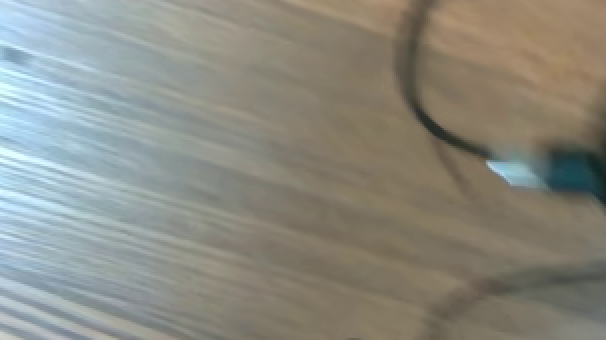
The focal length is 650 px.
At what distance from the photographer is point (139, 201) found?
0.727ft

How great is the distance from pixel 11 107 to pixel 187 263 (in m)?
0.079

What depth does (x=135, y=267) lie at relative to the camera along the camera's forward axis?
0.713ft

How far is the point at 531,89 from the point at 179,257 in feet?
0.455

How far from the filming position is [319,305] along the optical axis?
0.216 meters

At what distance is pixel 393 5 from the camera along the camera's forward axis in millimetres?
240

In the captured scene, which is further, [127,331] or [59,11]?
[59,11]

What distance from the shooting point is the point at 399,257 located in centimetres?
22.0

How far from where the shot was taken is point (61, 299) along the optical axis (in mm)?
215

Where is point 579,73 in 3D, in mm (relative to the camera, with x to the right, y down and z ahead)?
(105, -37, 236)

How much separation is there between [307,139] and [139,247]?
0.065 m

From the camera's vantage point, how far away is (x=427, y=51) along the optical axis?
0.774 ft

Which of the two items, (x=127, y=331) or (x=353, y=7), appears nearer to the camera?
(x=127, y=331)

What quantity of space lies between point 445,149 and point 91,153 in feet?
0.395

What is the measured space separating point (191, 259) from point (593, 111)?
0.154 meters

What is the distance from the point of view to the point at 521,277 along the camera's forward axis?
22.0 cm

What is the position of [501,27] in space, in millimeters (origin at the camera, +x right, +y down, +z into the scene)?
(75, -55, 239)

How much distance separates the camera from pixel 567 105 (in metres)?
0.233

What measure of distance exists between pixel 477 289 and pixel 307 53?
4.03 inches

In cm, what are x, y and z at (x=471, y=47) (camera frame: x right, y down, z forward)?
(6.3, -4.6, 23.7)
